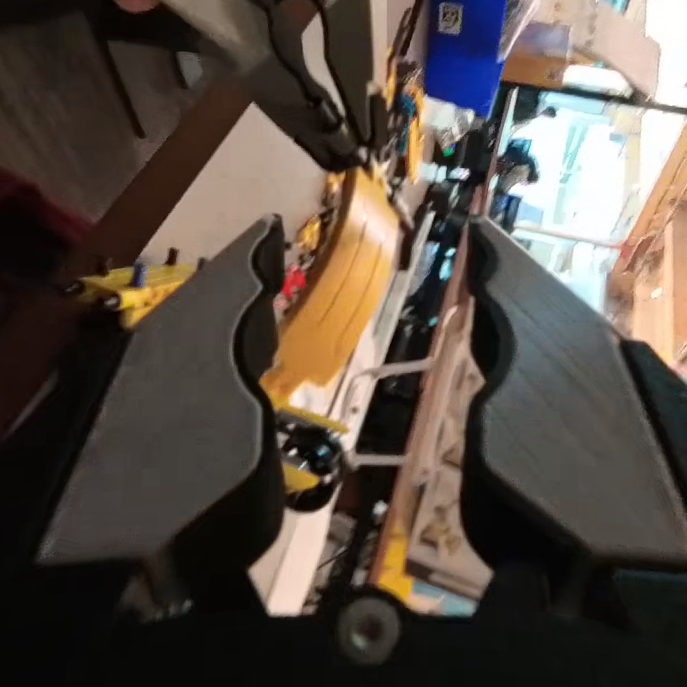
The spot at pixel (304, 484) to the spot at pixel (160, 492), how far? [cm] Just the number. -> 31.2
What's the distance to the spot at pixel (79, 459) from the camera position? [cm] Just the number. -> 7.8
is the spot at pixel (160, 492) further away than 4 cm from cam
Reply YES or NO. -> YES.
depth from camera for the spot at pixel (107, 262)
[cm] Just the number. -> 26.5
